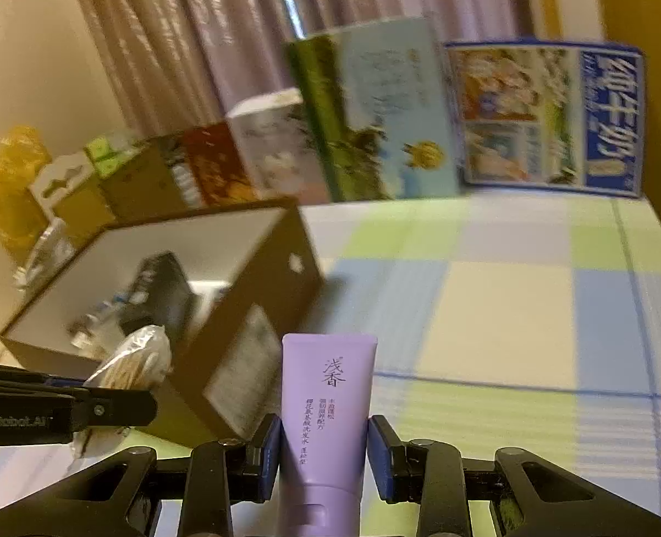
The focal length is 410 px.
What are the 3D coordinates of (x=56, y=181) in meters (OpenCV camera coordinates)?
(-1.052, -0.373, 1.313)

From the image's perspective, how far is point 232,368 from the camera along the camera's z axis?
1.055 feet

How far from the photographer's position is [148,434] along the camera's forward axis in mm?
360

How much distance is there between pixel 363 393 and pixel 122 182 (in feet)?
4.334

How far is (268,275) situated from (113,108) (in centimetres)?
192.3

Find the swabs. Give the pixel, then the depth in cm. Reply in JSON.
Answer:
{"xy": [133, 363], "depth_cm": 19.2}

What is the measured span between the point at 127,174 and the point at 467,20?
1.267 m

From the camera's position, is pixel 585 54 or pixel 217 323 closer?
pixel 217 323

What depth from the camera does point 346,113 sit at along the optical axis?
55.9cm

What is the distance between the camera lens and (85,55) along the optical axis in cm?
157.7

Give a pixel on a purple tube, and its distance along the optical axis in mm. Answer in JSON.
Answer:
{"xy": [325, 402], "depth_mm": 134}

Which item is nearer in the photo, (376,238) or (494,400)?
(494,400)

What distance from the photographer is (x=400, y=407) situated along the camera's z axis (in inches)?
12.84

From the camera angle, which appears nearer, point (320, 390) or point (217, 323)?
point (320, 390)

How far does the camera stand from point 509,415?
0.291 meters

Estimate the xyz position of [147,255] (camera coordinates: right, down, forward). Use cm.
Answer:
(-27.4, -2.5, 57.4)

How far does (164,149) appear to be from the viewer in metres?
1.506

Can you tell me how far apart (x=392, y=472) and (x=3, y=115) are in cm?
195.6

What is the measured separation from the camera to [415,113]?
1.738 ft

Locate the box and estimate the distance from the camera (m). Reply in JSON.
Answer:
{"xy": [248, 303], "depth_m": 0.347}
